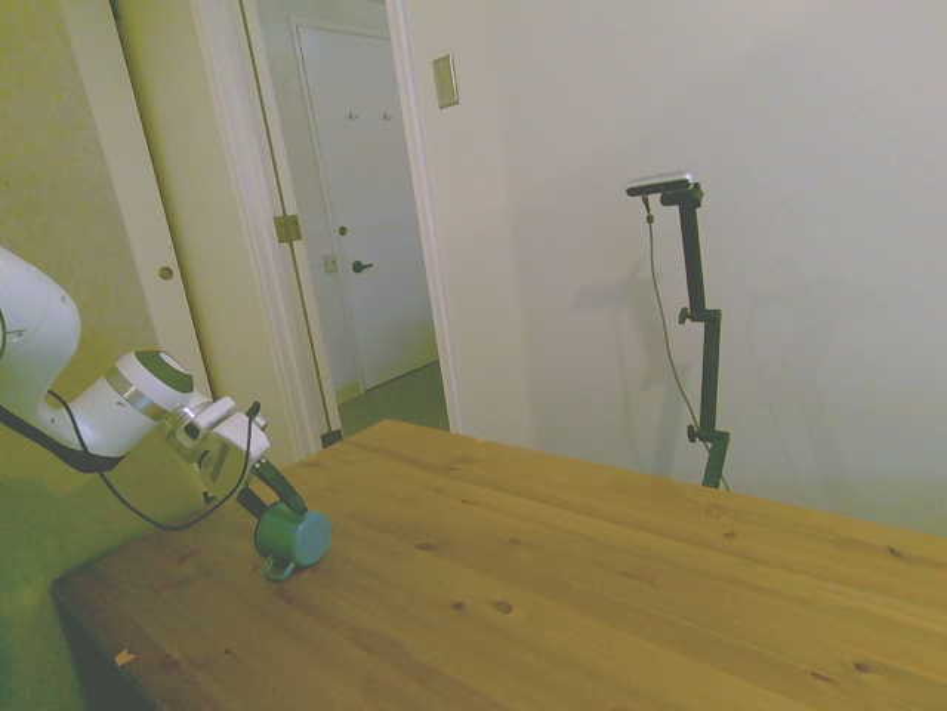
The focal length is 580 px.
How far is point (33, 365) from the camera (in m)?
0.576
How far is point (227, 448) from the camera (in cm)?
83.1
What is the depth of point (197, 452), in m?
0.859
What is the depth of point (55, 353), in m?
0.587
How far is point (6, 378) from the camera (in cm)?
57.5
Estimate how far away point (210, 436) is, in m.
0.820
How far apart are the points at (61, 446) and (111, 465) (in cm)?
8.1
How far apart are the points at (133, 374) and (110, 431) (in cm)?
7.9
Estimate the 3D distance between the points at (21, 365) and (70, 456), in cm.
20.9
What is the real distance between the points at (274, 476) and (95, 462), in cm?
22.3
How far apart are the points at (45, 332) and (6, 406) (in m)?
0.115
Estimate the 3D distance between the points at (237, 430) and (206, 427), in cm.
4.4
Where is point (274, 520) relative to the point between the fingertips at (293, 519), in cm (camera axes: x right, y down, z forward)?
-3.8, 0.9, 2.5
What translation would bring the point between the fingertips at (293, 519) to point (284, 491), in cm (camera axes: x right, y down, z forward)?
-0.1, -5.1, -3.7
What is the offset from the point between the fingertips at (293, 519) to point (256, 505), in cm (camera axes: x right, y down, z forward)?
-6.5, -1.4, 2.5
